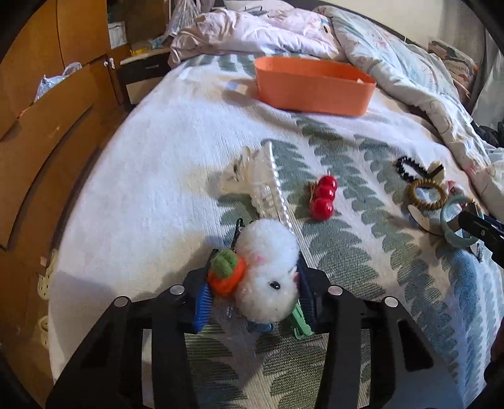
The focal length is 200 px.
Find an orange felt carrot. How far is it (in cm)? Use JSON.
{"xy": [226, 273], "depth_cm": 8.2}
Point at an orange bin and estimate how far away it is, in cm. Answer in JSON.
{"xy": [289, 83], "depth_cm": 23.1}
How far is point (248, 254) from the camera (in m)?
0.091
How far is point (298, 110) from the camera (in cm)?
27.4
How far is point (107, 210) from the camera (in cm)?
14.9
